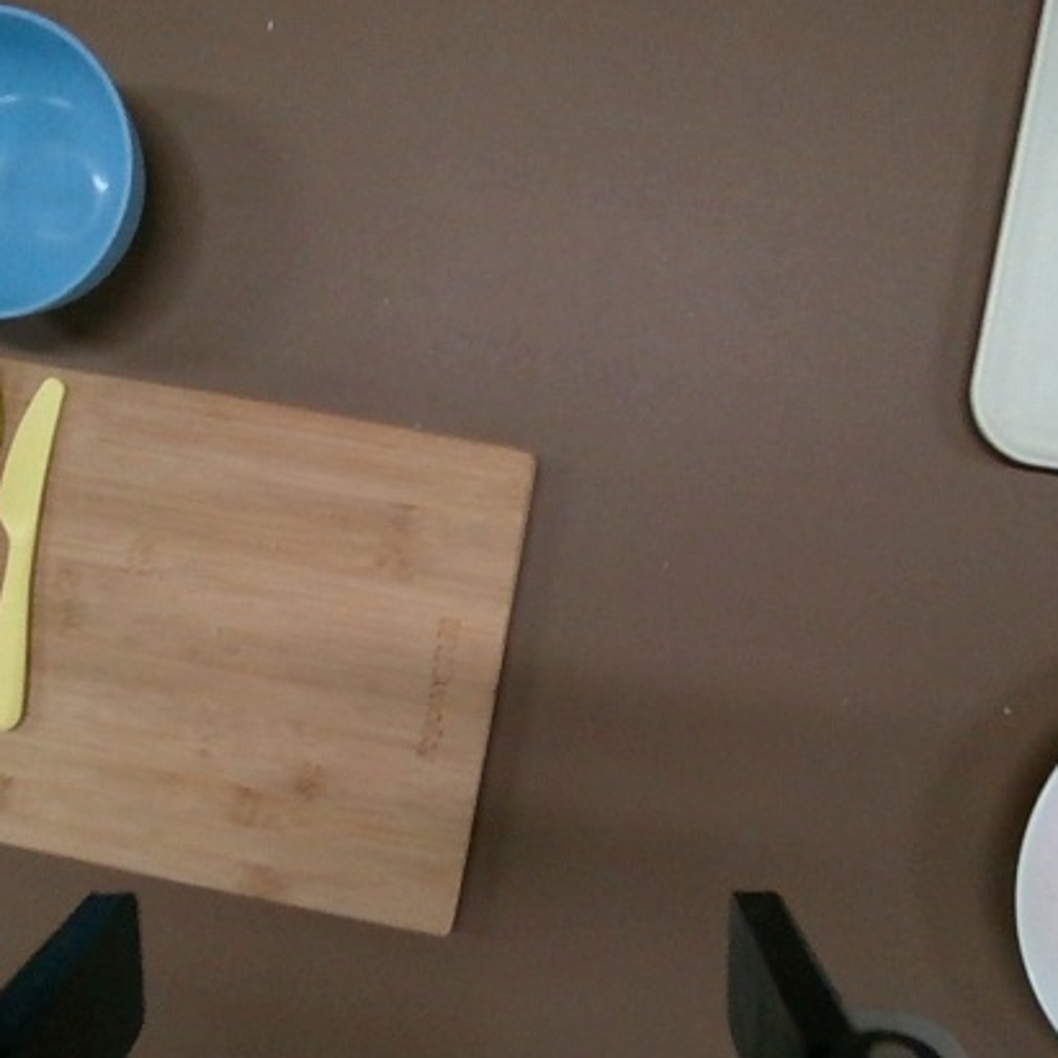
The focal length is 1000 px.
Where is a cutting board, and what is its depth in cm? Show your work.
Location: (276, 588)
Opposite edges: (129, 868), (218, 395)
Span in the image = sqrt((218 - 129)**2 + (868 - 395)**2) = 481 px
Real span ~ 23.7 cm
Distance = focal length * real span / span in the image = 1000 * 23.7 / 481 = 49.3 cm
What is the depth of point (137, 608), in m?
0.482
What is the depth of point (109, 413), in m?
0.476
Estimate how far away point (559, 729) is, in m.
0.482
